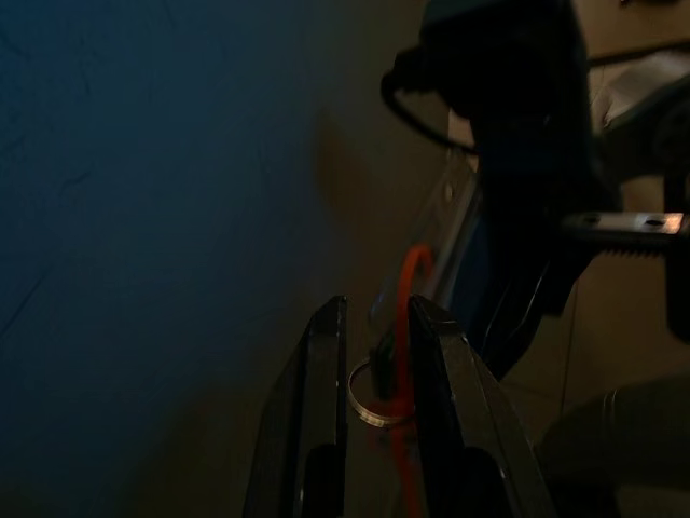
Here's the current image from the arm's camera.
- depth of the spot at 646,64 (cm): 21.4
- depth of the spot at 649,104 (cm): 19.8
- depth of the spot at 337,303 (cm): 10.0
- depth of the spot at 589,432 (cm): 38.4
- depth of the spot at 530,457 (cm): 6.6
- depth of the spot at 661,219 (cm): 13.2
